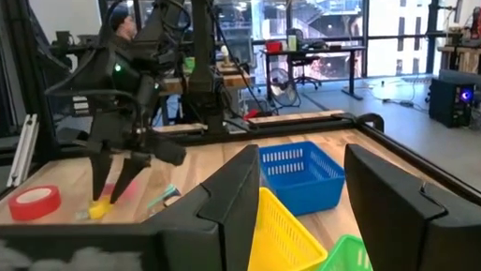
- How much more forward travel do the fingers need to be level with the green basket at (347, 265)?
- 0.130 m
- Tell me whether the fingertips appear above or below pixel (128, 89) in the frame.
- below
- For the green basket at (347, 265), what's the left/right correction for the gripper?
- 0.056 m right
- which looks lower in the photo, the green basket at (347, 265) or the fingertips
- the green basket at (347, 265)
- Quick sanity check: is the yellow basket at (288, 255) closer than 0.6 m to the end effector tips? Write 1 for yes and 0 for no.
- 1
